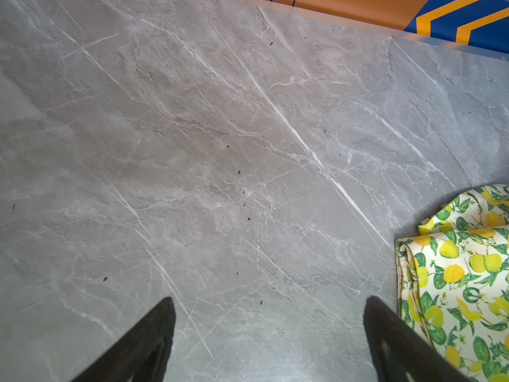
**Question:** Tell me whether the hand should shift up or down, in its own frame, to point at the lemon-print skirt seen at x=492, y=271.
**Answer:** down

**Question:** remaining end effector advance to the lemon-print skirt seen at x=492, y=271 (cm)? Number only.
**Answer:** 12.9

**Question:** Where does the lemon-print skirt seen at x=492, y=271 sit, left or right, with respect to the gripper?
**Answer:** right

